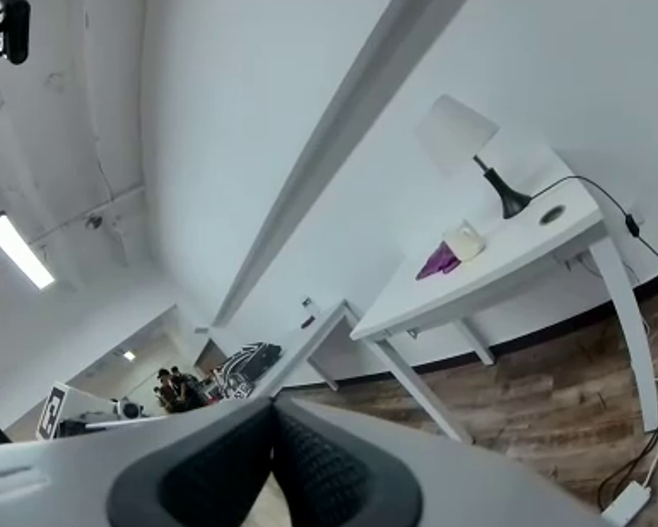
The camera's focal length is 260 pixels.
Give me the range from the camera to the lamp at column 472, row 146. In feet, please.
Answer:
2.0 feet
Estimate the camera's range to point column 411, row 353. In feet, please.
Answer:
5.4 feet
